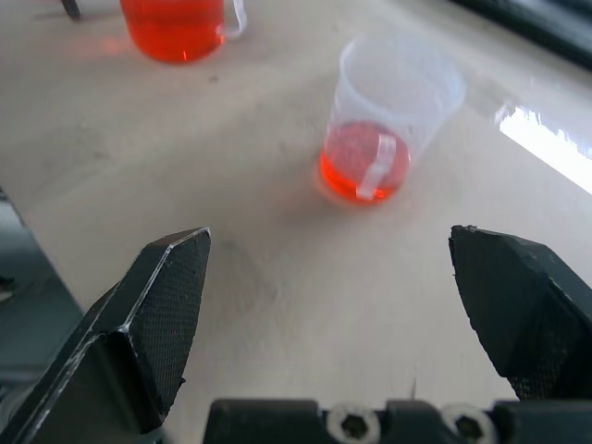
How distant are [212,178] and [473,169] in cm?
19.0

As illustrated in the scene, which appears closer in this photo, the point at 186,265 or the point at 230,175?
the point at 186,265

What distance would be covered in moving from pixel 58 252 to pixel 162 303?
0.594 feet

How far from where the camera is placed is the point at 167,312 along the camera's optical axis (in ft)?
0.243

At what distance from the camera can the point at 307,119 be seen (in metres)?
0.285

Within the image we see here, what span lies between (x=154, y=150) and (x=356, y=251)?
157mm

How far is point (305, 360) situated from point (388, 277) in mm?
71

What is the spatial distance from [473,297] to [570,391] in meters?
0.031

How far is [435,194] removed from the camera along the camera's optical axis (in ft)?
0.841

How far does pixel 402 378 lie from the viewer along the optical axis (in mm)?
192

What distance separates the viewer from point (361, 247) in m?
0.232

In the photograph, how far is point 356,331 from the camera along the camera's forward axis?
0.204m

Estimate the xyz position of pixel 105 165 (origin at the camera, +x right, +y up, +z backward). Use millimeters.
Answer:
(-126, 39, -248)

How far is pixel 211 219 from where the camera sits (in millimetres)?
233

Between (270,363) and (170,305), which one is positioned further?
(270,363)

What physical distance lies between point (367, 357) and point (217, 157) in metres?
0.163

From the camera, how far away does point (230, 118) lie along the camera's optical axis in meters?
0.278

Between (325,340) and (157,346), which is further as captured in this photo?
(325,340)

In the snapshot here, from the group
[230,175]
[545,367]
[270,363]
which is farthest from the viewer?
[230,175]

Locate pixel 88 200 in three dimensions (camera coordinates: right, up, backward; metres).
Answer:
(-0.130, 0.014, -0.233)

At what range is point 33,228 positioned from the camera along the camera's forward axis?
221mm

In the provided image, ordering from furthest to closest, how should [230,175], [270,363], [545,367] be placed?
[230,175]
[270,363]
[545,367]

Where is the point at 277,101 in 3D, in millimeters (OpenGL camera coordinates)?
(-11, 97, -292)
